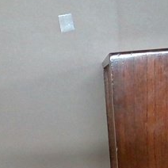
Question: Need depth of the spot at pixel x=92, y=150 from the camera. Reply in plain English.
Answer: From the lens, the spot at pixel x=92, y=150 is about 56.7 cm away.

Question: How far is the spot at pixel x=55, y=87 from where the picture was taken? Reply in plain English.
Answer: Relative to the camera, the spot at pixel x=55, y=87 sits at a depth of 56.6 cm.

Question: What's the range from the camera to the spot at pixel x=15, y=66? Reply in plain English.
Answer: The spot at pixel x=15, y=66 appears at a camera distance of 56.5 cm.

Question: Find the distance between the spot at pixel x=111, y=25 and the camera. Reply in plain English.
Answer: The depth of the spot at pixel x=111, y=25 is 56.3 cm.

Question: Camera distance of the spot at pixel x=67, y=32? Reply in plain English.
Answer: The spot at pixel x=67, y=32 appears at a camera distance of 56.4 cm.

